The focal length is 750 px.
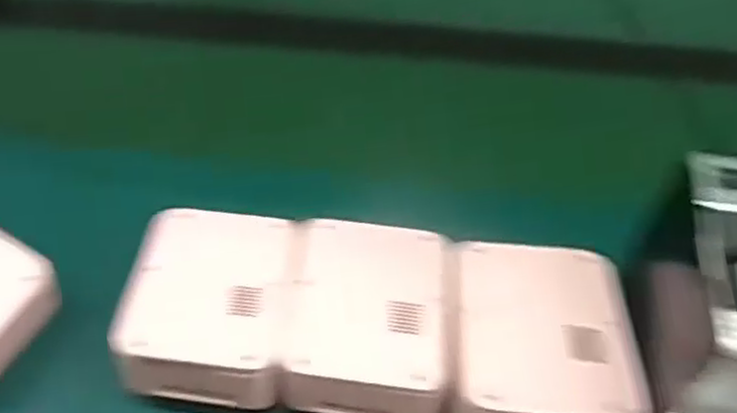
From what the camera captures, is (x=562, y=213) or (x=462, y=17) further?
(x=462, y=17)

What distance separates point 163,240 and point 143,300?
5.1cm

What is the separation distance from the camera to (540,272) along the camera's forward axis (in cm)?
50.1

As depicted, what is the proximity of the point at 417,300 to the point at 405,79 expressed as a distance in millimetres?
236

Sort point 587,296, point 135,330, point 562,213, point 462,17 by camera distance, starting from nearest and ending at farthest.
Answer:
point 135,330
point 587,296
point 562,213
point 462,17

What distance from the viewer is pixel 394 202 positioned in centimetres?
65.8

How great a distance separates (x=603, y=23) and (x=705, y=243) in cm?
49.7

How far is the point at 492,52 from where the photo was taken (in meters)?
0.632

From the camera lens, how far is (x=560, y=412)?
432 mm

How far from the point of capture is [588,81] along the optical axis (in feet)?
1.920

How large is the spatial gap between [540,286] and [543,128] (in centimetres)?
15.9

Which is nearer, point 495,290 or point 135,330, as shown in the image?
point 135,330

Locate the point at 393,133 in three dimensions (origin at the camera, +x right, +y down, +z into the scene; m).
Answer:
(0.018, -0.063, 0.653)

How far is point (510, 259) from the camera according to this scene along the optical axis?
50.7 centimetres

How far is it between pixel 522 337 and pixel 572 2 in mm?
492

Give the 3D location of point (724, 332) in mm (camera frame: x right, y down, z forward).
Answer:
(160, 58, 373)

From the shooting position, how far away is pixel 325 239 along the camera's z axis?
0.508m

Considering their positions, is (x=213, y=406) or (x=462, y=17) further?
(x=462, y=17)

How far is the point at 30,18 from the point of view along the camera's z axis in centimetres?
78.9

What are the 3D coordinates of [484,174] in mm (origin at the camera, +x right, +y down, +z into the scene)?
(91, -26, 630)

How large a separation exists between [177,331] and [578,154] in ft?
1.080

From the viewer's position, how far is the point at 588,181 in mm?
592

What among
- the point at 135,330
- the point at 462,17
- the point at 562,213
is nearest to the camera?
the point at 135,330
